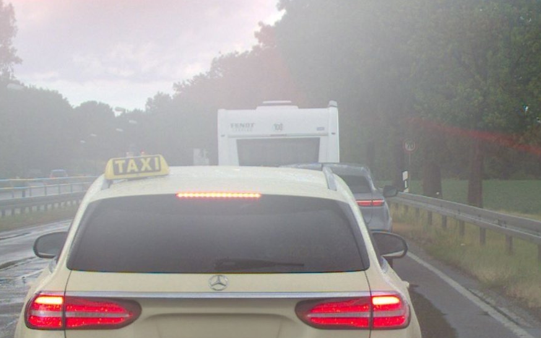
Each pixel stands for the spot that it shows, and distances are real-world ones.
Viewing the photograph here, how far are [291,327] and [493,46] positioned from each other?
5797 cm

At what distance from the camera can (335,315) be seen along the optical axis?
344 inches

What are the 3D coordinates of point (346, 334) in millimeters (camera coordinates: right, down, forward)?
(312, 678, 8721)

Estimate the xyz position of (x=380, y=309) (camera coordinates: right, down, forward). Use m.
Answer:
(0.45, 0.57, 8.70)

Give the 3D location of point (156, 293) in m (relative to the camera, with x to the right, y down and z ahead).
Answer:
(-0.47, 0.51, 8.76)

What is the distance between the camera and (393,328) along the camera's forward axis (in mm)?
8744

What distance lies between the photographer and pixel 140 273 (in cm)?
875

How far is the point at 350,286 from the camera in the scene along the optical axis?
8782 mm

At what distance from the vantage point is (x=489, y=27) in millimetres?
64543

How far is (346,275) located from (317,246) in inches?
6.8

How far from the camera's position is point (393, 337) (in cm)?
875

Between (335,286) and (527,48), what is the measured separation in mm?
64752

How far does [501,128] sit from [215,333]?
62.2 meters

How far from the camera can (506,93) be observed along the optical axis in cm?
6958

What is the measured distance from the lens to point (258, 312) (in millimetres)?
8722

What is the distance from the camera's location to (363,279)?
8871mm

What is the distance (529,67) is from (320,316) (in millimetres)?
59559
